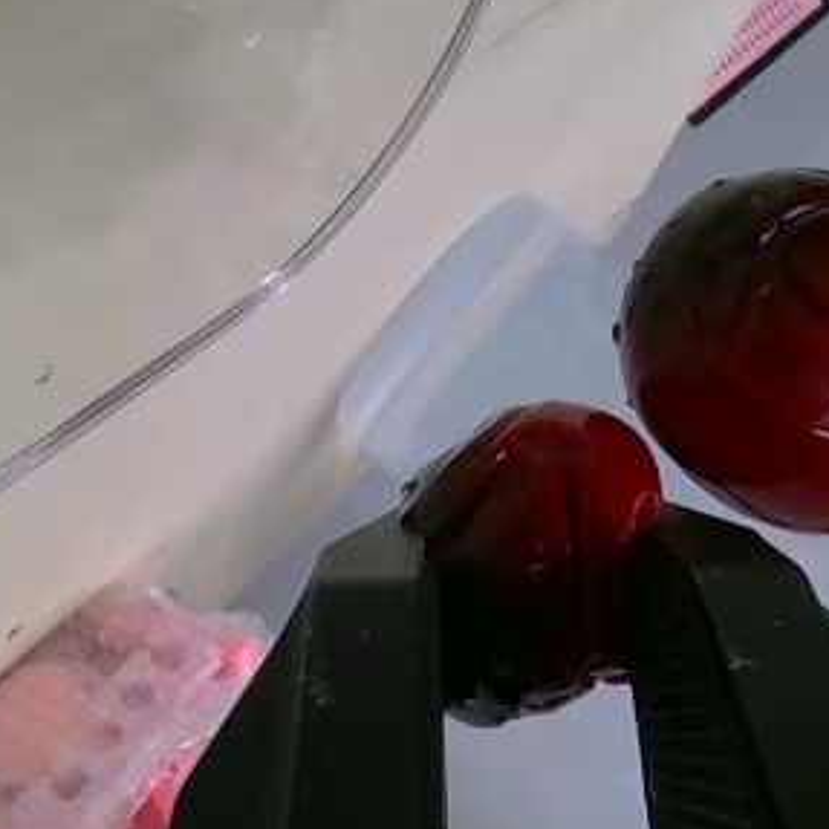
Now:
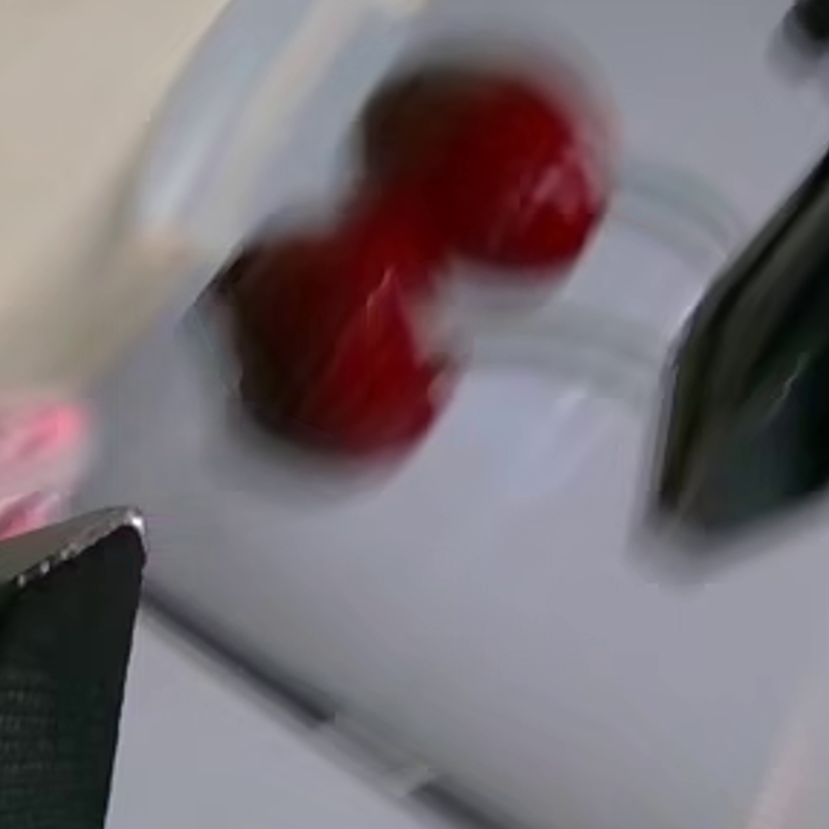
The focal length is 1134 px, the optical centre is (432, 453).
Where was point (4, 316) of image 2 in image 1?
[200, 526]
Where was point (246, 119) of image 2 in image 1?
[457, 355]
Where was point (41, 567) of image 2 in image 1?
on the gripper
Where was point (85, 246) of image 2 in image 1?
[283, 460]
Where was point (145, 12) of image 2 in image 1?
[381, 260]
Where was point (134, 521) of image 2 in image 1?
on the gripper
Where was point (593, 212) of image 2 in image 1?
moved
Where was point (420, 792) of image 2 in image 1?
out of view
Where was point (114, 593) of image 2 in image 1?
on the gripper
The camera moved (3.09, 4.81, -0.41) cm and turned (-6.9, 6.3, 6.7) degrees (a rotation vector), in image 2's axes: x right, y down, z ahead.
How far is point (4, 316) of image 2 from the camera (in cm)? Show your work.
In image 1: (200, 526)
Lens distortion: small
Without the rotation = (200, 526) rotated by (6.9, -6.3, -6.7) degrees = (70, 424)
Parallax in y = 424 - 316 = 108 px
Pixels from centre = 424 - 453 = -29 px
Depth = (focal length * move down - pixels from centre * move ahead) / parallax = (1134 * 4.81 - (-29) * (-0.41)) / 108 = (5454.54 - 11.89) / 108 = 5442.65 / 108 = 50.4 cm
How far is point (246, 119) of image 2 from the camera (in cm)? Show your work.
In image 1: (457, 355)
Lens distortion: small
Without the rotation = (457, 355) rotated by (6.9, -6.3, -6.7) degrees = (311, 220)
Parallax in y = 220 - 119 = 101 px
Pixels from centre = 220 - 453 = -233 px
Depth = (focal length * move down - pixels from centre * move ahead) / parallax = (1134 * 4.81 - (-233) * (-0.41)) / 101 = (5454.54 - 95.53) / 101 = 5359.01 / 101 = 53.1 cm
